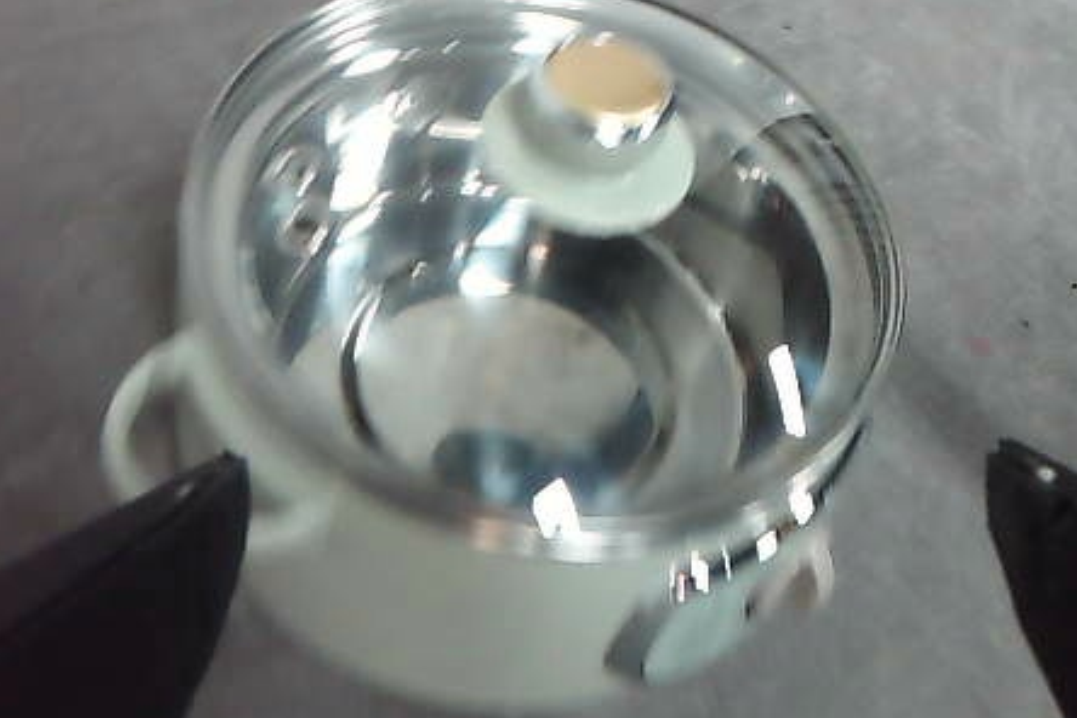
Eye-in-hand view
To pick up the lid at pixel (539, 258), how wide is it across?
23.8 cm
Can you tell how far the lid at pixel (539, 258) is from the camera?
49.7 cm
